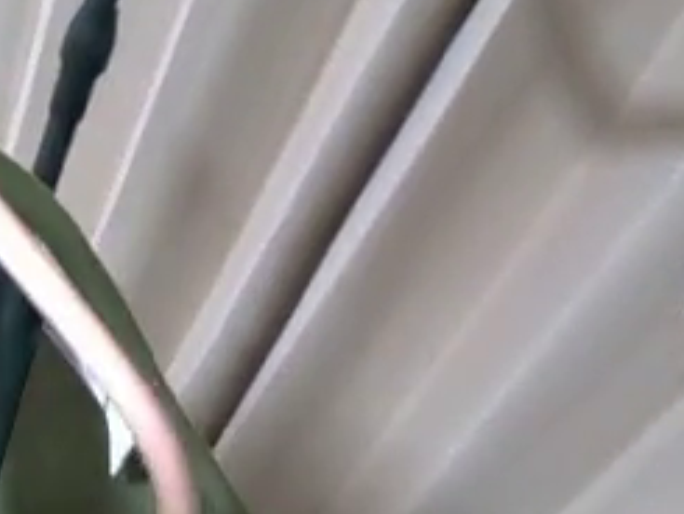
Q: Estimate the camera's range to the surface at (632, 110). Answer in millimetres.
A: ~546 mm
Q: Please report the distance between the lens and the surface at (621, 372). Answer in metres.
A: ~0.606 m
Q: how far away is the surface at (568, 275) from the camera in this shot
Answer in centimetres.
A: ~60.9 cm
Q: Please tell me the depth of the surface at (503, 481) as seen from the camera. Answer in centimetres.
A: ~69.2 cm
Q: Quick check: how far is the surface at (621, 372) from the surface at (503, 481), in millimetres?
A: ~143 mm
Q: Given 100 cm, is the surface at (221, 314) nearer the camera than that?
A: yep
